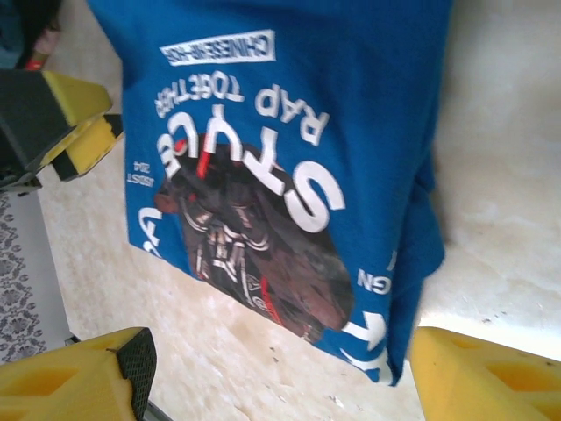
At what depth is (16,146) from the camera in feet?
0.651

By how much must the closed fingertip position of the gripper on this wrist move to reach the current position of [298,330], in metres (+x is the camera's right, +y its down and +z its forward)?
(0.009, 0.027, 0.091)

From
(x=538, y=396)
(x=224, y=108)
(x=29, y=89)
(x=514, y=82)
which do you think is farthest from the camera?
(x=29, y=89)

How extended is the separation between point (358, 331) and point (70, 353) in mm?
109

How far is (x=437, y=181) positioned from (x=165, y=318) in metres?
0.313

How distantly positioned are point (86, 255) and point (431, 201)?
0.500 m

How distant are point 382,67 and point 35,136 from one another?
199mm

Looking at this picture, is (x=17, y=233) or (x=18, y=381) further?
(x=17, y=233)

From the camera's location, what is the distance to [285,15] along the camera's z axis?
13.9 cm

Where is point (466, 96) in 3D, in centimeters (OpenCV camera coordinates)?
(7.3, -4.7, 13.5)

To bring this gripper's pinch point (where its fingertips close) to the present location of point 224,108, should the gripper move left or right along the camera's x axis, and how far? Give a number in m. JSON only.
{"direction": "left", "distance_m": 0.029}

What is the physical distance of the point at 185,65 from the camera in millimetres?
193

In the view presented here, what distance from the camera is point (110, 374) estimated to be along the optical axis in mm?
72

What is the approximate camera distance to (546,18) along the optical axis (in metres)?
0.115

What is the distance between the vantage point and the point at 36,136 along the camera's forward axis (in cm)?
20.3

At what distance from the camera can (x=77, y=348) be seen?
77mm

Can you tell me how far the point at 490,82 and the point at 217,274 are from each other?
176mm

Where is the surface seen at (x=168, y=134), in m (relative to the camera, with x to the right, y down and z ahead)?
(-0.073, -0.052, 0.225)

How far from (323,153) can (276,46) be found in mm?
49

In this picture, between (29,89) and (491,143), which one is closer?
(491,143)

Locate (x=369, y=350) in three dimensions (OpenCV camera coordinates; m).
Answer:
(0.039, 0.059, 0.150)

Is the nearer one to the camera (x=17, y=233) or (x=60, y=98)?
(x=60, y=98)

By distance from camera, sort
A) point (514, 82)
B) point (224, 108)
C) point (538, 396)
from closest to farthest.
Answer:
point (538, 396) < point (514, 82) < point (224, 108)

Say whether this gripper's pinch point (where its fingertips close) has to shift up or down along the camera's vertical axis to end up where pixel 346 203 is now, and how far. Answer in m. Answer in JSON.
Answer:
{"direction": "up", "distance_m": 0.039}

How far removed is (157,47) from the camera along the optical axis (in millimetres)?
204

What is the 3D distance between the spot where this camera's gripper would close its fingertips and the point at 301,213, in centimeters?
7.3

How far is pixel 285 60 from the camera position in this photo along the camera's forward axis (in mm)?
142
